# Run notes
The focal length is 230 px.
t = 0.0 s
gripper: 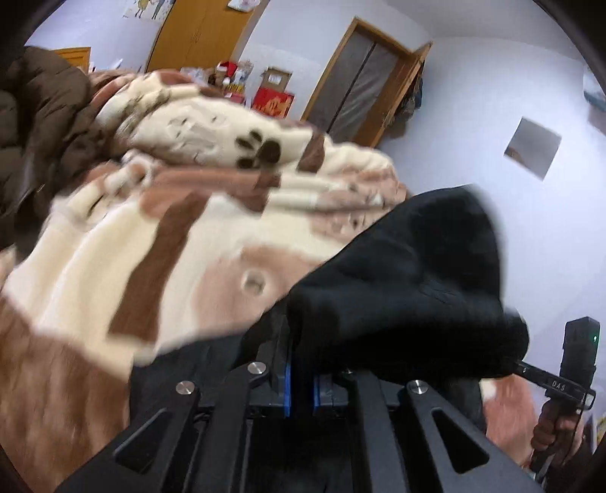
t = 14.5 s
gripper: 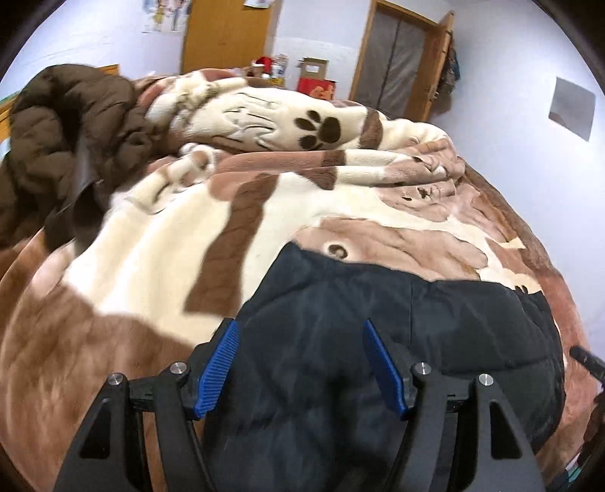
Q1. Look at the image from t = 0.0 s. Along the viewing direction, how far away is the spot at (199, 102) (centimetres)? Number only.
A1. 46.7

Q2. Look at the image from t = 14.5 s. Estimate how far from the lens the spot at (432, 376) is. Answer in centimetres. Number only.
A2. 6.4

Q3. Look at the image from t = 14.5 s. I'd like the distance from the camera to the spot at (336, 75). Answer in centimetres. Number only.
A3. 190.8

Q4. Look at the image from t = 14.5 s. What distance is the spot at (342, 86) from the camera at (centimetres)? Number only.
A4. 200.2

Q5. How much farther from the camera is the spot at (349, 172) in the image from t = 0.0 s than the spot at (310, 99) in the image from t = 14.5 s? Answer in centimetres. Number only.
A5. 18.4

